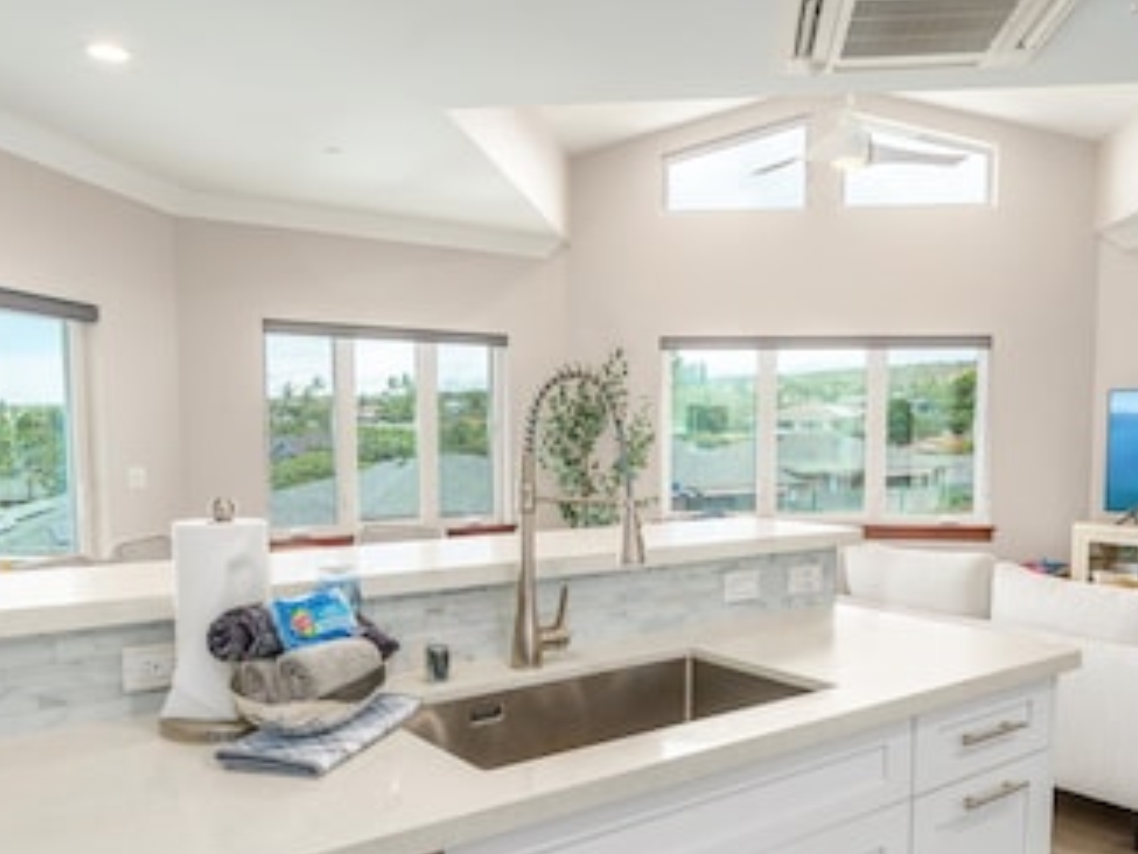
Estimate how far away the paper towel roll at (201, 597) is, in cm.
140.0
